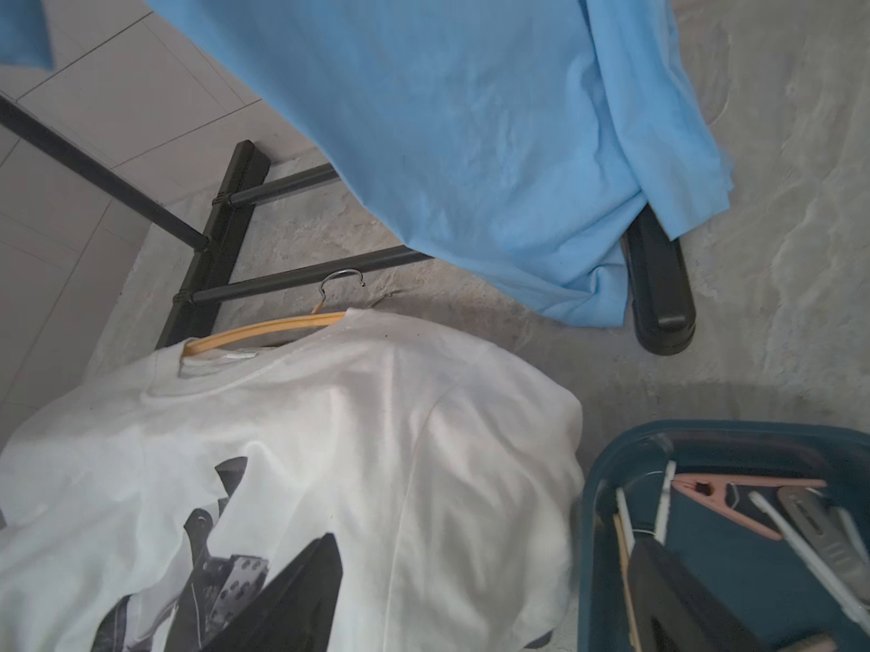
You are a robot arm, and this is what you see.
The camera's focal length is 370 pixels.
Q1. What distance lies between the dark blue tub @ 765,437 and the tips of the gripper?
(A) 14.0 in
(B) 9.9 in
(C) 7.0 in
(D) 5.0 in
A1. C

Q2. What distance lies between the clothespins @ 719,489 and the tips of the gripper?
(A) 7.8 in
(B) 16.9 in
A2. A

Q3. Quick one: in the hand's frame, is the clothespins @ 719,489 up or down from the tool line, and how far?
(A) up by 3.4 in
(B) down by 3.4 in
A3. B

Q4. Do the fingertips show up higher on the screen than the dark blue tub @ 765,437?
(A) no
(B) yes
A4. A

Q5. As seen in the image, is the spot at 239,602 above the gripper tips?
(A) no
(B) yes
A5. A

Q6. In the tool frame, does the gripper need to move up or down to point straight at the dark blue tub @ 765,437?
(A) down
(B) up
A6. A

